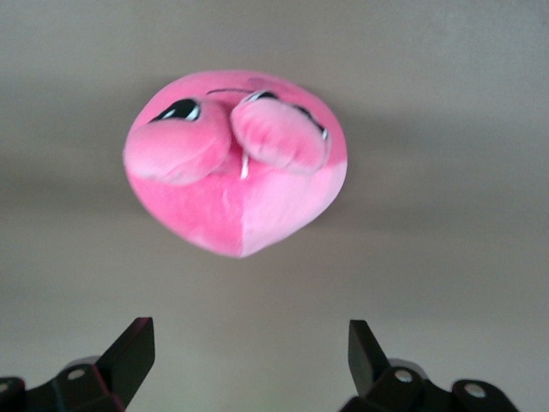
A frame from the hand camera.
<question>How far does the toy @ (236, 159) lie from the point of view of this shot? Reply in plain English.</question>
<answer>From the look of it, the toy @ (236, 159) is 20.4 centimetres from the camera.</answer>
<question>What depth does the camera see pixel (482, 269) at? Reply in plain English.</question>
<answer>The camera sees pixel (482, 269) at a depth of 43.2 centimetres.</answer>
<question>Find the distance between pixel (432, 93) and pixel (100, 198). Reply in plain English.</question>
<answer>The estimated distance from pixel (100, 198) to pixel (432, 93) is 37.4 centimetres.</answer>
<question>Okay, pixel (177, 176) versus pixel (92, 162): which one's closer to the camera? Reply in plain English.</question>
<answer>In the depth comparison of pixel (177, 176) and pixel (92, 162), the closer one is pixel (177, 176).</answer>
<question>i need the depth for pixel (100, 198)
Reply in plain English.</question>
<answer>The range from the camera to pixel (100, 198) is 37.0 centimetres.</answer>
<question>What's the distance between pixel (482, 269) and pixel (92, 162)? Reply in plain English.</question>
<answer>Between pixel (482, 269) and pixel (92, 162), the distance is 49.1 centimetres.</answer>
